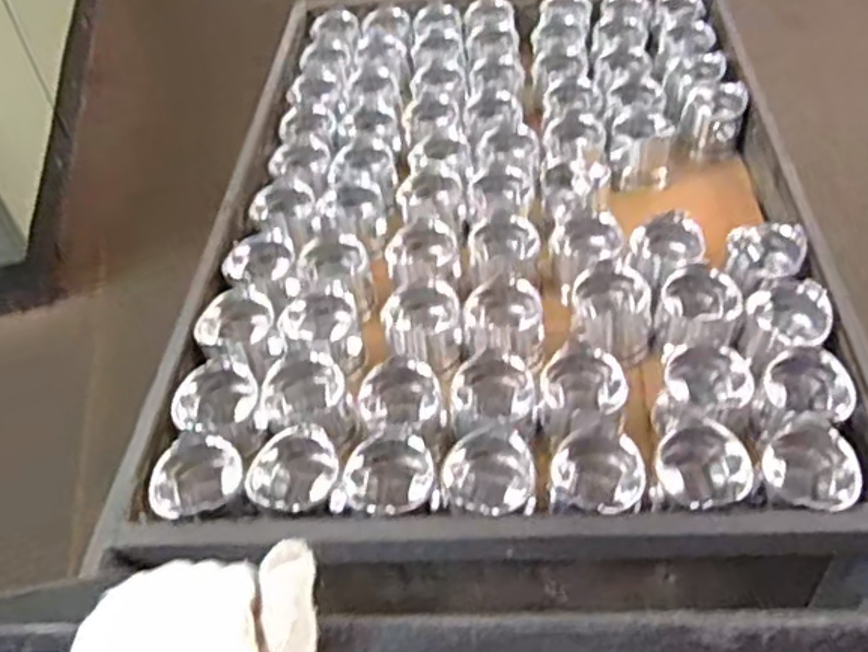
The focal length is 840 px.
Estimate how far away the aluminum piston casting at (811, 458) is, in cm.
80.7
